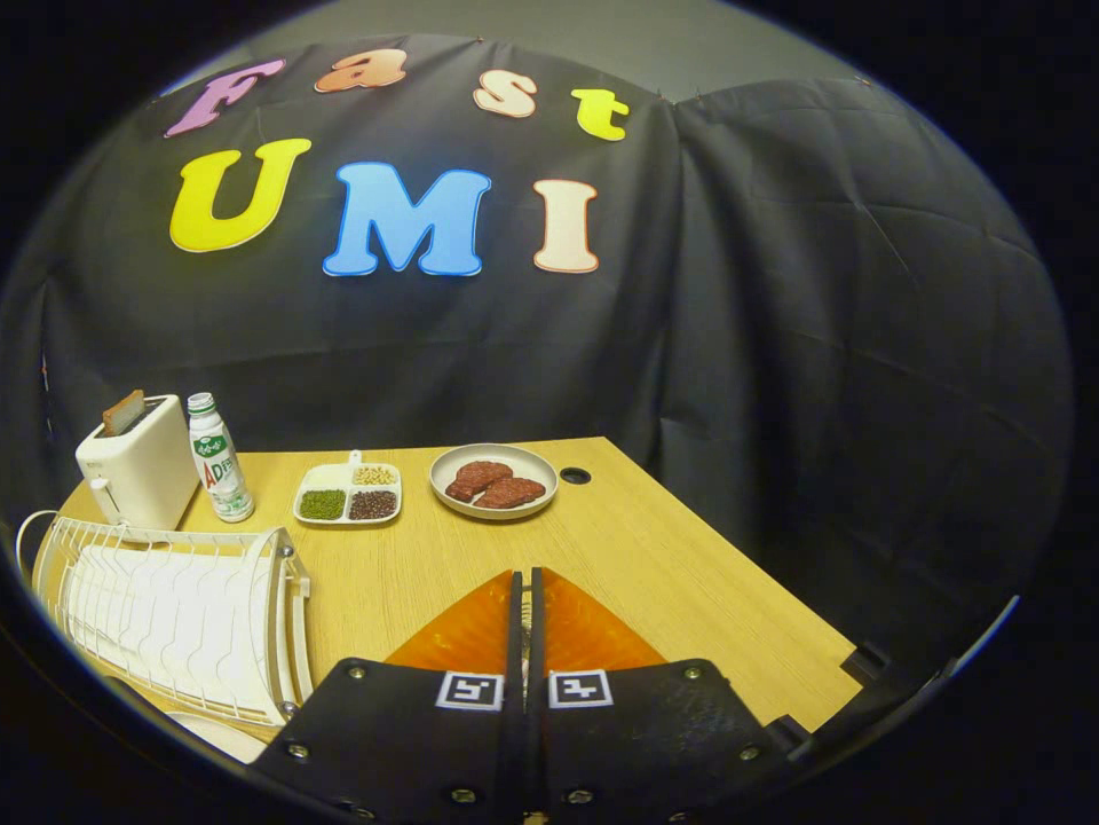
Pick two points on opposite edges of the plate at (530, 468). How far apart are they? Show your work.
Real size: about 20.5 cm
Edge pixels: (431, 481), (558, 481)
Size in pixels = 558 - 431 = 127 px
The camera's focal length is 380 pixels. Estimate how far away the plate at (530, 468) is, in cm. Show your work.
Distance = focal length * real size / size in pixels = 380 * 20.5 / 127 = 61.3 cm
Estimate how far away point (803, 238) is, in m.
0.589
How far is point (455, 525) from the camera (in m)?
0.499
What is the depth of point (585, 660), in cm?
7.9
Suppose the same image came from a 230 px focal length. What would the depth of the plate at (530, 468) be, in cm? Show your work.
Distance = focal length * real size / size in pixels = 230 * 20.5 / 127 = 37.1 cm
